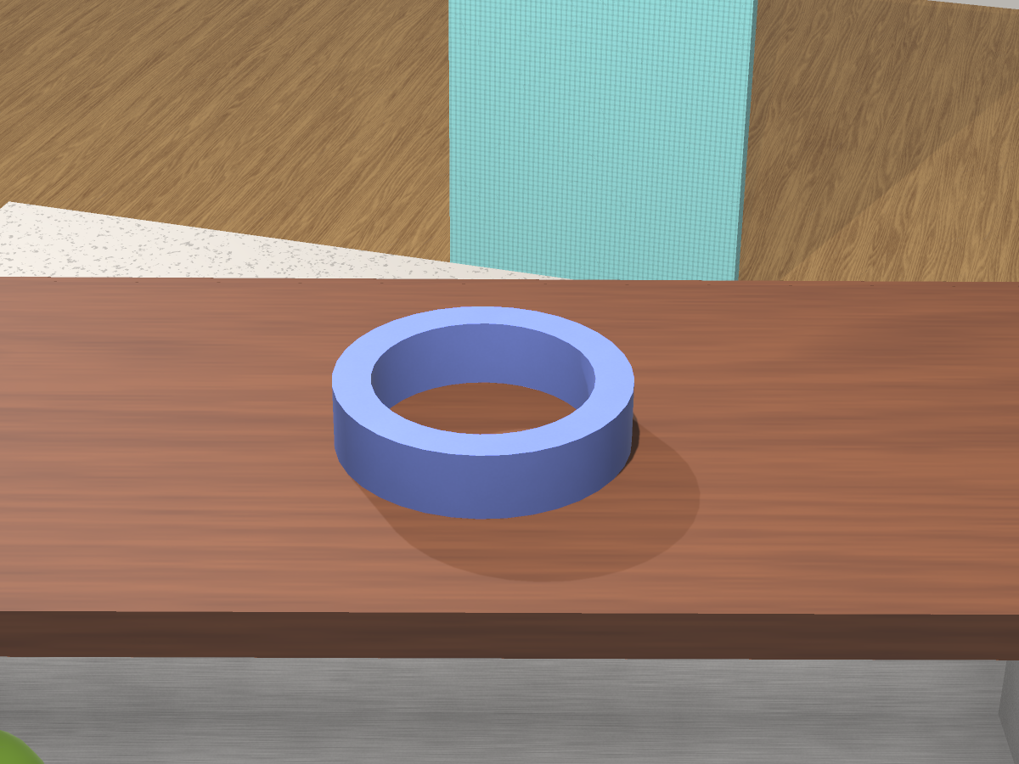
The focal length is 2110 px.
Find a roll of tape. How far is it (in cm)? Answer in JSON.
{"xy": [489, 461], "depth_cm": 67.2}
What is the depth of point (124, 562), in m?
0.660
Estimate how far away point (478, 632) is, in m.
0.642
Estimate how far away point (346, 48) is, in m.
4.408
